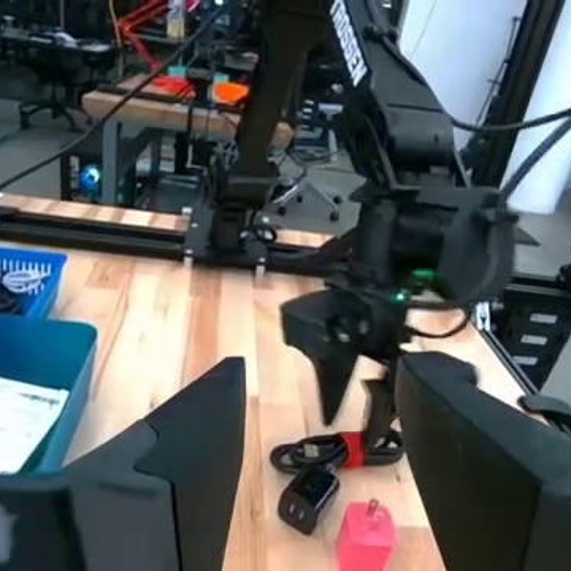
gripper tip distance to the small pink plug cube: 29.1 cm
